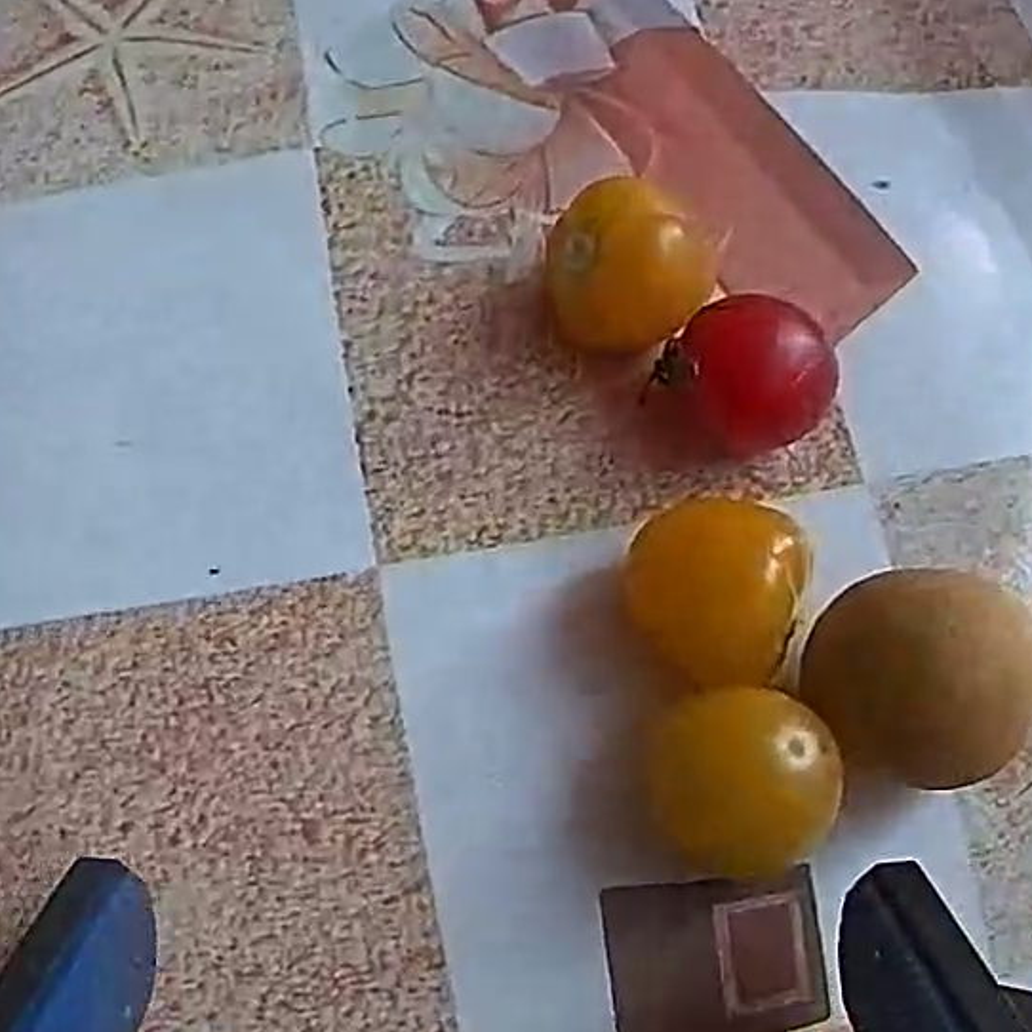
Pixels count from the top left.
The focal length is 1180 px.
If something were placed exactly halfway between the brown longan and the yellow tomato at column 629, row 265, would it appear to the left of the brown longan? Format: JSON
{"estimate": "yes"}
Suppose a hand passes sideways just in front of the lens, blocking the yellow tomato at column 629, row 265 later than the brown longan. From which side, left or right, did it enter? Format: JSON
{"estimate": "right"}
